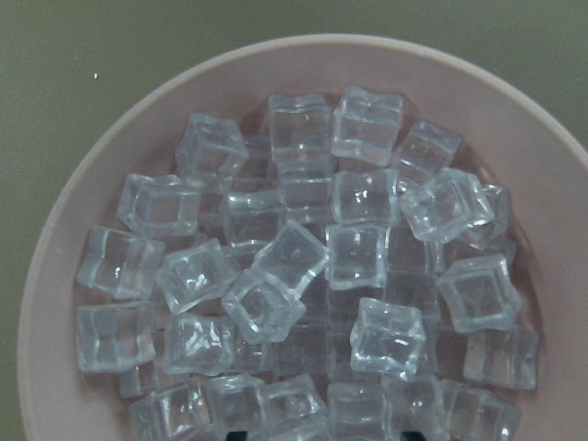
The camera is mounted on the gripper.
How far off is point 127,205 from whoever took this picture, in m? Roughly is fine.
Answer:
Roughly 0.16 metres.
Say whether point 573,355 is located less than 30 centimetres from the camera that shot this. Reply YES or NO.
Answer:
YES
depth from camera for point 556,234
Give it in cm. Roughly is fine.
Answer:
About 15 centimetres.
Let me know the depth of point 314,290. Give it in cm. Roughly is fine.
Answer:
17 centimetres or so.
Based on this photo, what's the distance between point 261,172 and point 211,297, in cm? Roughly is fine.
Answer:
Looks like 5 centimetres.
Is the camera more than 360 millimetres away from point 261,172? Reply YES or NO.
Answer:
NO
